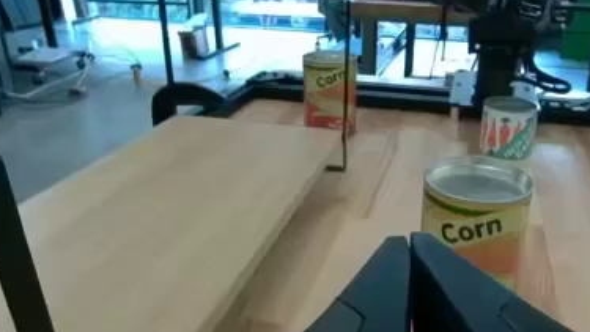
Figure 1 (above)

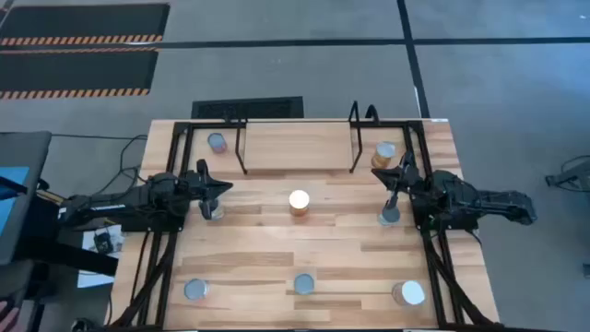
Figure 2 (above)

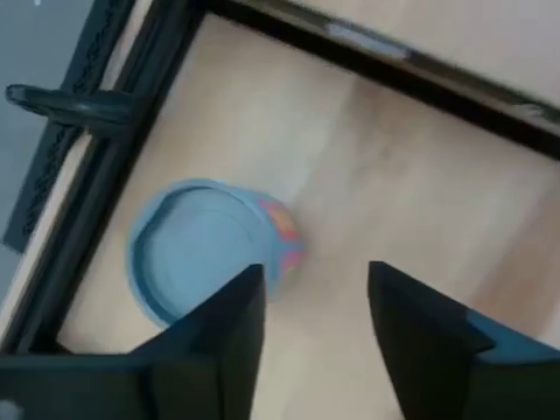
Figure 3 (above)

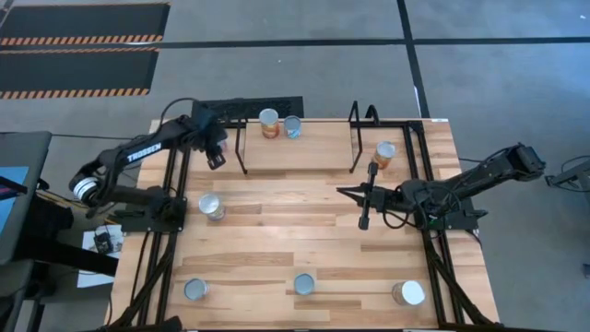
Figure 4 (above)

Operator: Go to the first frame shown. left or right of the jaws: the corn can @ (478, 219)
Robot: right
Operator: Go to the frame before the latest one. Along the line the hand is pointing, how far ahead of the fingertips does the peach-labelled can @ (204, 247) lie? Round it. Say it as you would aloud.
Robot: six centimetres
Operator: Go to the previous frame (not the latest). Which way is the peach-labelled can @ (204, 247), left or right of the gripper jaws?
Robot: left
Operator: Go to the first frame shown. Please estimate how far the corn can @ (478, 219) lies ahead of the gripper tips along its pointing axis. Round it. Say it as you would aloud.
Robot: fifteen centimetres
